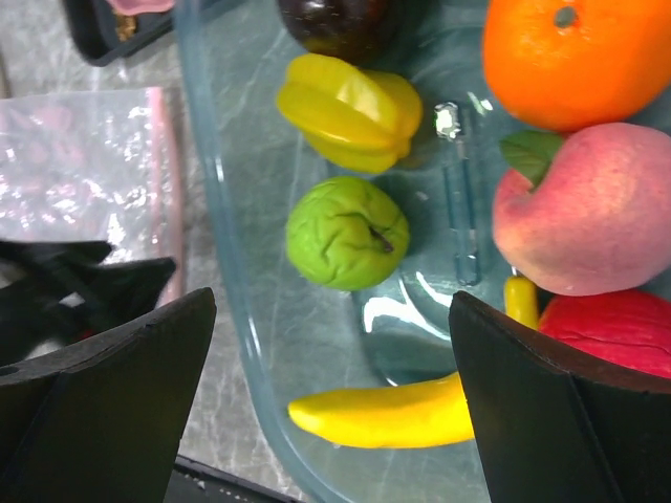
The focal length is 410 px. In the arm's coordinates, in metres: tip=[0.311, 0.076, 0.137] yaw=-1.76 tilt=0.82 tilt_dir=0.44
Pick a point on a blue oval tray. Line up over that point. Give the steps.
Blue oval tray: pixel (225, 241)
Where the gripper would land: (446, 238)
Gap right in the picture ≈ -0.192 m
Gap up in the picture ≈ -0.024 m
Picture right, in the arm's axes = (cos(yaw), sin(yaw)) = (cos(-1.76), sin(-1.76)) = (-0.188, -0.982)
Picture up, in the arm's axes = (-sin(yaw), cos(yaw)) = (0.982, -0.188)
Move = gap right × picture right + gap up × picture up = -0.192 × (-0.188, -0.982) + (-0.024) × (0.982, -0.188) = (0.013, 0.193) m
New position = tip + move = (0.311, 0.076) + (0.013, 0.193) = (0.324, 0.269) m
Distance to move = √(0.013² + 0.193²) = 0.193 m
Already lined up (within 0.02 m)? 0.193 ≥ 0.02, so no
